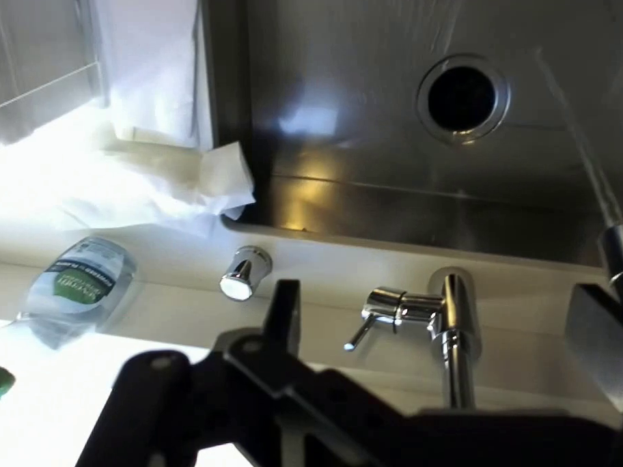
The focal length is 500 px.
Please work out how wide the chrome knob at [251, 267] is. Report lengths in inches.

About 1.7 in, judging by the image.

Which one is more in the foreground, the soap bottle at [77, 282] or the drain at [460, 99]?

The soap bottle is in front.

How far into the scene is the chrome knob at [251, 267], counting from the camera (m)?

The chrome knob at [251, 267] sits about 0.594 m away.

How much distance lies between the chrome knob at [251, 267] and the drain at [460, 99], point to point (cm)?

I'd say 35.1 cm.

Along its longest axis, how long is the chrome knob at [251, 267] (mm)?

About 73 mm, I think.

